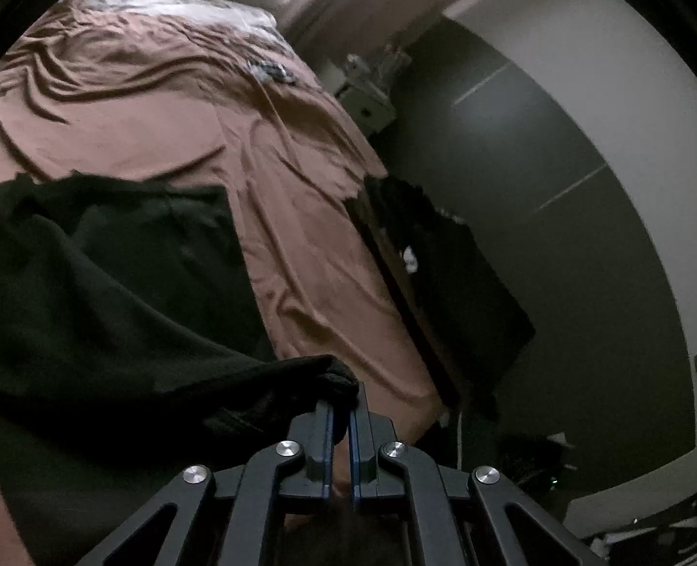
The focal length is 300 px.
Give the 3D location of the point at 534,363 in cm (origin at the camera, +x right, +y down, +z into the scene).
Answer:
(87.0, 35.0, 115.1)

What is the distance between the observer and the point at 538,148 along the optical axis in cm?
107.0

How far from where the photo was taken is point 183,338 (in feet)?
0.52

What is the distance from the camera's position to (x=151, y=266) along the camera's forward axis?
0.20 metres

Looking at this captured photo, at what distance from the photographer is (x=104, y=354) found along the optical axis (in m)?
0.12

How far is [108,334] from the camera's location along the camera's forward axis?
0.13 metres

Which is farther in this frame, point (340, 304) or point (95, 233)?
point (340, 304)

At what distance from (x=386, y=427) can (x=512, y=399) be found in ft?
4.82

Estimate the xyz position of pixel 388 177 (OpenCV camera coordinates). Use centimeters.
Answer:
(6.4, -17.0, 45.3)

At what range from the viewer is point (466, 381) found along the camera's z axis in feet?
1.16

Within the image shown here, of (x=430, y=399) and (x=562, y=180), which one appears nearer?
(x=430, y=399)

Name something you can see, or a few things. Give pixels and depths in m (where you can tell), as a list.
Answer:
- plain black garment [94, 286]
- wall [629, 136]
- brown bed sheet [153, 121]: 0.295 m

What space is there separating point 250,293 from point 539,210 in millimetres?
1318

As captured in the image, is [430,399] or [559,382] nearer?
[430,399]

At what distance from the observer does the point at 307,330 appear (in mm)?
294

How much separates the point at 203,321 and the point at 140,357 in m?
0.08

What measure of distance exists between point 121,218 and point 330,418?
24.3 centimetres

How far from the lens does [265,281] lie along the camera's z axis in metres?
0.29
